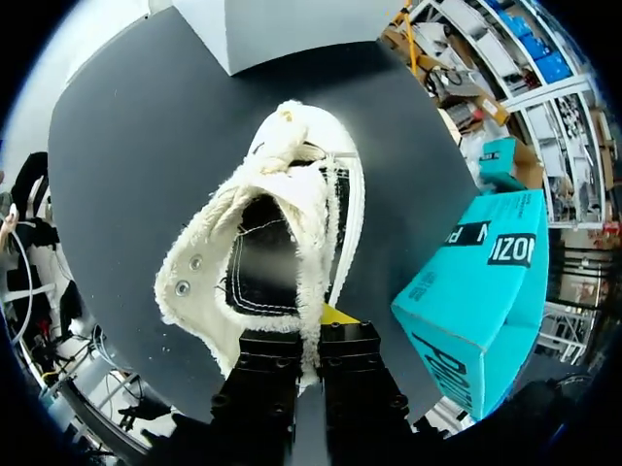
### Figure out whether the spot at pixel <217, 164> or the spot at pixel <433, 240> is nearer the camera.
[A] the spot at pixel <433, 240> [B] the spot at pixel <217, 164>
B

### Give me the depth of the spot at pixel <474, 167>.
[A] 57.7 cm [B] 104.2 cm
B

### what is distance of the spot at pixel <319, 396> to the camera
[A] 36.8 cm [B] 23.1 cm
B

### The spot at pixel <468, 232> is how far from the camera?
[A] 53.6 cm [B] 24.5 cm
B

